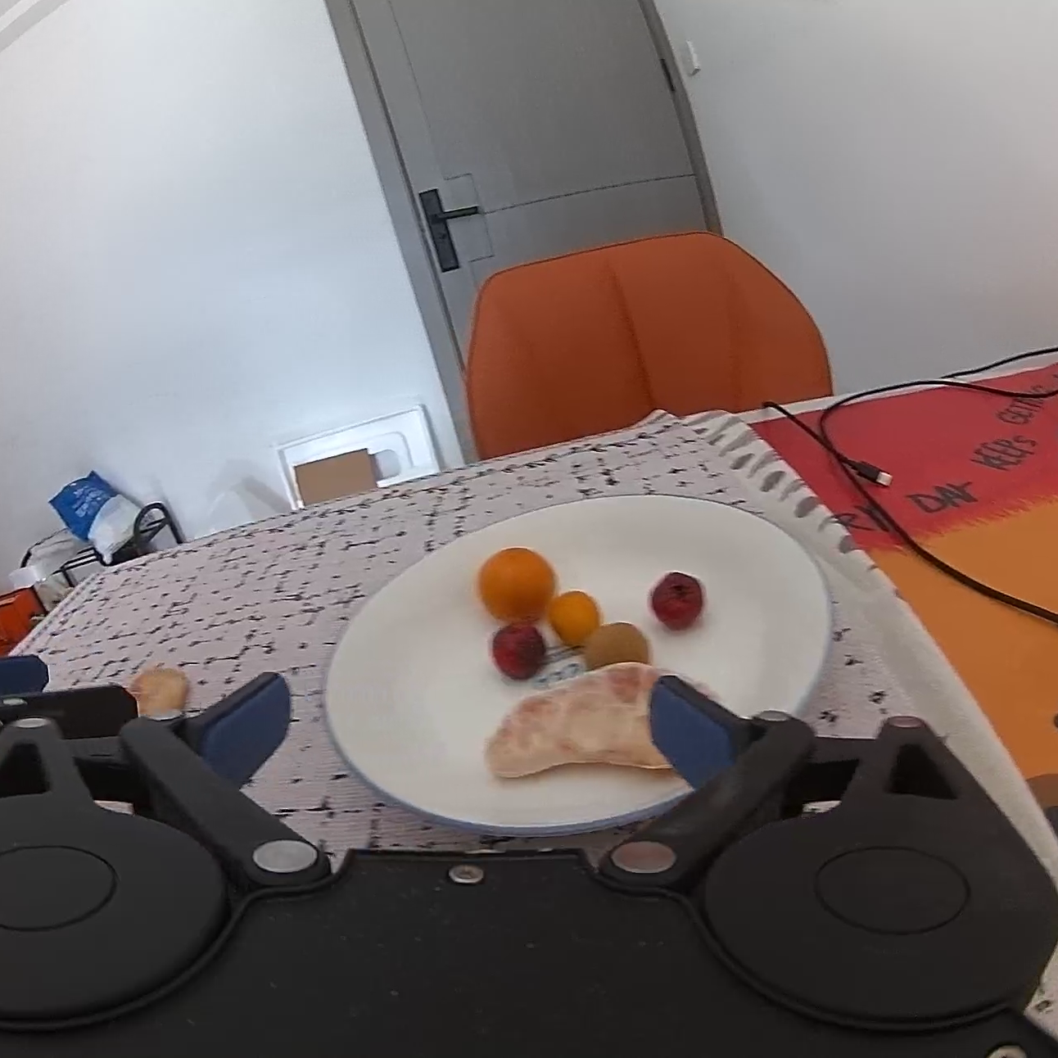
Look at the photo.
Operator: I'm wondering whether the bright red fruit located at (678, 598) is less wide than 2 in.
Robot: yes
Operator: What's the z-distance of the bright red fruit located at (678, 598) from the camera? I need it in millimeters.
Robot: approximately 251 mm
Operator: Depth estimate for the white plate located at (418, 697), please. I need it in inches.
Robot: approximately 10.3 in
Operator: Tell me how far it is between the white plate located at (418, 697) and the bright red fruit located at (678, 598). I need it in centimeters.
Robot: approximately 12.1 cm
